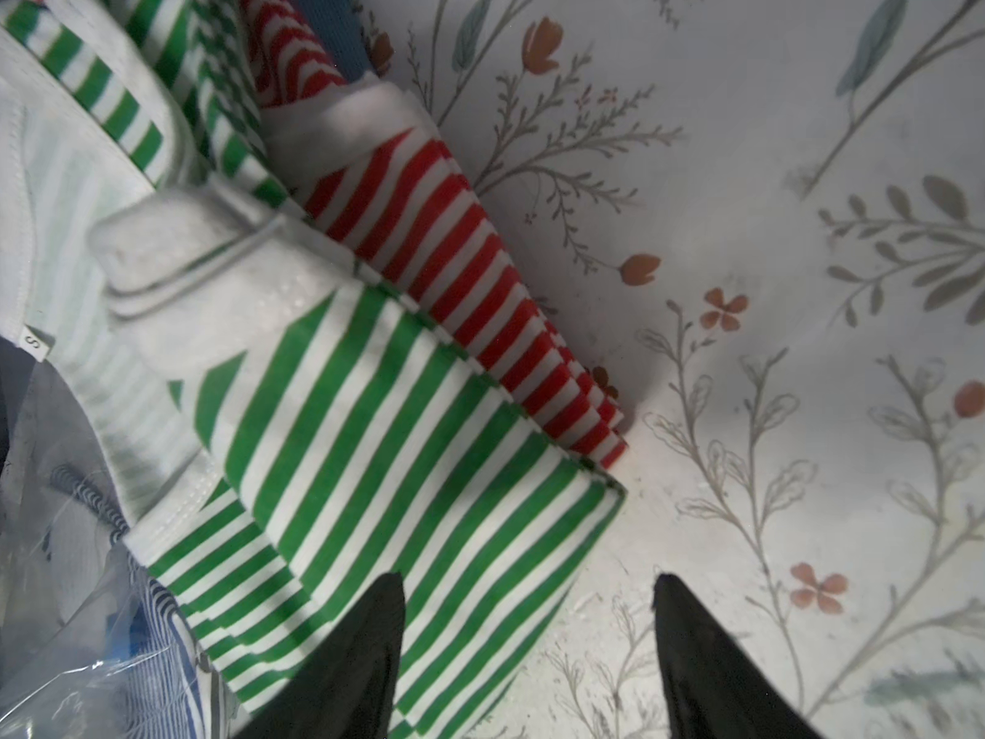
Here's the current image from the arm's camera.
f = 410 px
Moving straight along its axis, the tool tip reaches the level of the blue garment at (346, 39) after 13.2cm.
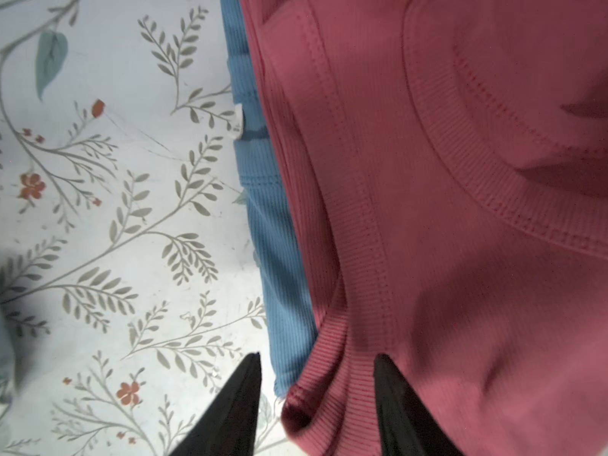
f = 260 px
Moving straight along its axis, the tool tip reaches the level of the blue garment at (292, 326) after 2.6cm.
